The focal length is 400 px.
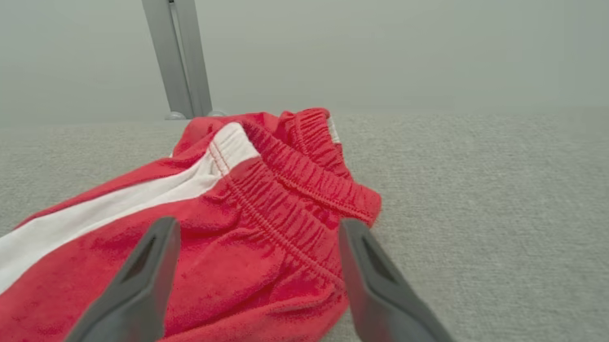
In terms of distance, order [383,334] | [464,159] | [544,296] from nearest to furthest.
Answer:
1. [383,334]
2. [544,296]
3. [464,159]

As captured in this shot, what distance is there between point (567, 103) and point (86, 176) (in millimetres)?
697

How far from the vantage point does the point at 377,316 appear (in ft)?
0.27

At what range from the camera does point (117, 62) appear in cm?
62.4

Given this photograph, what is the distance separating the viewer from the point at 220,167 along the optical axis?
0.574 feet

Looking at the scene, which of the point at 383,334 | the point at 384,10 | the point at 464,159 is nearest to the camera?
the point at 383,334

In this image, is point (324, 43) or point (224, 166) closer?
point (224, 166)

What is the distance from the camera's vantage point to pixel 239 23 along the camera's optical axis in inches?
23.60

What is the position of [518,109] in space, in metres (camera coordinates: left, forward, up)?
(-0.182, 0.376, 0.052)

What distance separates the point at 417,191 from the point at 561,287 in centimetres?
9.0

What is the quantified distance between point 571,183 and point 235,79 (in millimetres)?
490

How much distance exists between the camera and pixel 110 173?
0.29 m

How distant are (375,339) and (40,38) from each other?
28.21 inches

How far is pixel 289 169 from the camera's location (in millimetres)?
194

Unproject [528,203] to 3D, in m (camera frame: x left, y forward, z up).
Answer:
(-0.132, 0.258, -0.020)

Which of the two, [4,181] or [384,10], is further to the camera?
[384,10]

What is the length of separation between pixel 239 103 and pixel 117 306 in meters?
0.62

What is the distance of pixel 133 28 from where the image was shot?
596mm

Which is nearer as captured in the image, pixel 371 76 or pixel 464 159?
pixel 464 159

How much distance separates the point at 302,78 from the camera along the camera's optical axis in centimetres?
64.9

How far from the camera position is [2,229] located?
0.769 feet

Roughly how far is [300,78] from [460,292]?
0.50m

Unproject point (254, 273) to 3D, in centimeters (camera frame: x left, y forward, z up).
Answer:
(2.0, 15.8, -4.1)
